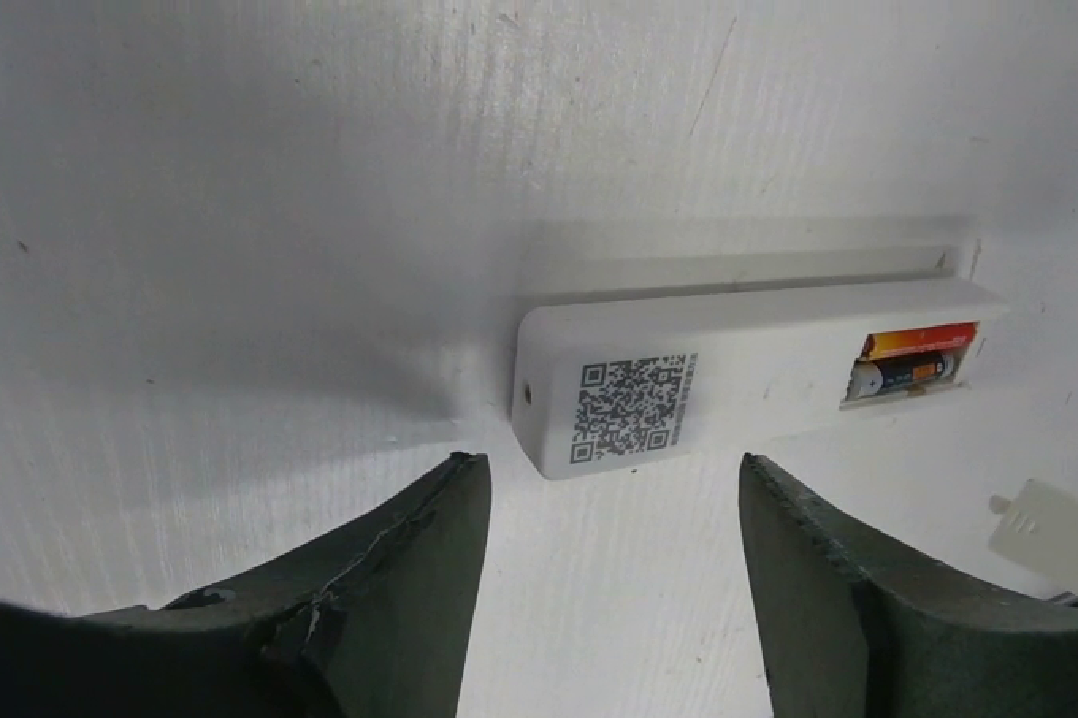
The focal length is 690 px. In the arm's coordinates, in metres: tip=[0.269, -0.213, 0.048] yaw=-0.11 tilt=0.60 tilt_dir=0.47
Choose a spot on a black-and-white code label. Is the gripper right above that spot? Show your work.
Black-and-white code label: at (636, 392)
Spot straight below the gripper: (601, 458)
Gap right in the picture: about 0.008 m
Gap up in the picture: about 0.015 m
Picture right, in the arm's axes = (cos(yaw), sin(yaw)) = (cos(-0.11), sin(-0.11)) = (0.994, -0.110)
Picture up, in the arm's axes = (-sin(yaw), cos(yaw)) = (0.110, 0.994)
Move = gap right * picture right + gap up * picture up = 0.008 * (0.994, -0.110) + 0.015 * (0.110, 0.994) = (0.010, 0.014) m
Target = tip + move = (0.269, -0.213) + (0.010, 0.014) = (0.279, -0.199) m
Distance to move = sqrt(0.010^2 + 0.014^2) = 0.017 m
Lined up (within 0.02 m)? 0.017 < 0.02, so yes
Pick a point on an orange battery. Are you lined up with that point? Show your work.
Orange battery: at (948, 336)
Spot straight below the gripper: (601, 458)
Gap right in the picture: about 0.110 m
Gap up in the picture: about 0.003 m
Picture right, in the arm's axes = (cos(yaw), sin(yaw)) = (cos(-0.11), sin(-0.11)) = (0.994, -0.110)
Picture up, in the arm's axes = (-sin(yaw), cos(yaw)) = (0.110, 0.994)
Move = gap right * picture right + gap up * picture up = 0.110 * (0.994, -0.110) + 0.003 * (0.110, 0.994) = (0.110, -0.009) m
Target = tip + move = (0.269, -0.213) + (0.110, -0.009) = (0.379, -0.222) m
Distance to move = sqrt(0.110^2 + (-0.009)^2) = 0.110 m
Lined up (within 0.02 m)? 0.110 >= 0.02, so no
